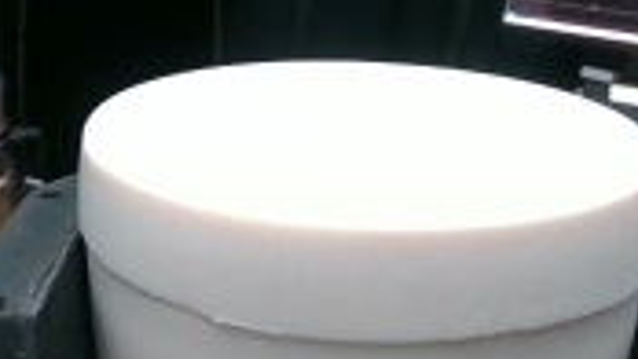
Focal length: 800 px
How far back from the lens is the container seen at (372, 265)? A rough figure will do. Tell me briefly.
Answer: Somewhere near 57 mm.
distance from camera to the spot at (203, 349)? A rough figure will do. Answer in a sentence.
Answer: The camera is 63 mm from the spot at (203, 349).
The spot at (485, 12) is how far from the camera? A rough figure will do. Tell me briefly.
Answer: About 1924 mm.
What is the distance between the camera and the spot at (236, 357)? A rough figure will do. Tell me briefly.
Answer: 61 mm.
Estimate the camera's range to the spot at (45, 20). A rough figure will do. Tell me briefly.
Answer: About 1343 mm.
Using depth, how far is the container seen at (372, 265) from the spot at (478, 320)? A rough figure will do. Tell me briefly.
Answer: About 9 mm, straight-line.
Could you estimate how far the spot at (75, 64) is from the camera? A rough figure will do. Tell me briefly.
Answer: 1369 mm, roughly.
